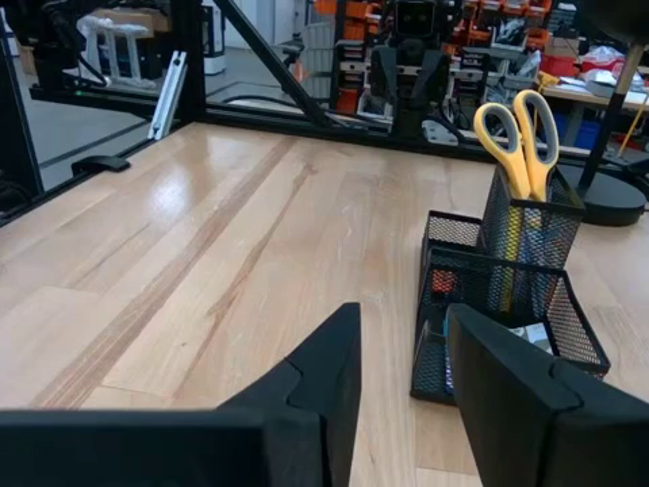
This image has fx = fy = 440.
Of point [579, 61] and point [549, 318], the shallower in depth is point [549, 318].
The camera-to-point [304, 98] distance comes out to 69.5 centimeters.
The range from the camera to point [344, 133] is 70.6 centimeters.
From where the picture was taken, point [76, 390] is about 26.0 centimeters away.
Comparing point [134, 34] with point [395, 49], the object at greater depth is point [134, 34].
